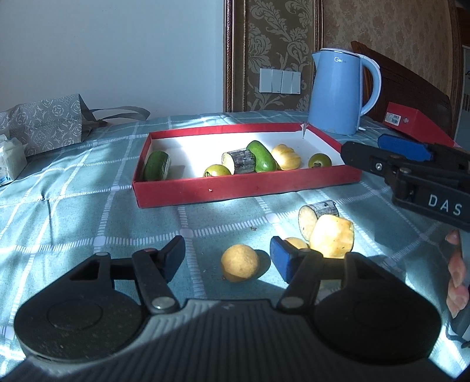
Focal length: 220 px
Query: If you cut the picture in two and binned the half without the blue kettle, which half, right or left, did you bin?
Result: Left.
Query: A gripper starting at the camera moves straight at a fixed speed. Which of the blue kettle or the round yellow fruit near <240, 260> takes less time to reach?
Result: The round yellow fruit.
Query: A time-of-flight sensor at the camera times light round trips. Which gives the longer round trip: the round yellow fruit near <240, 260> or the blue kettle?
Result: The blue kettle.
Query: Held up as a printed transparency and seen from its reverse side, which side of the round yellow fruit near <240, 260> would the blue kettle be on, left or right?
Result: Left.
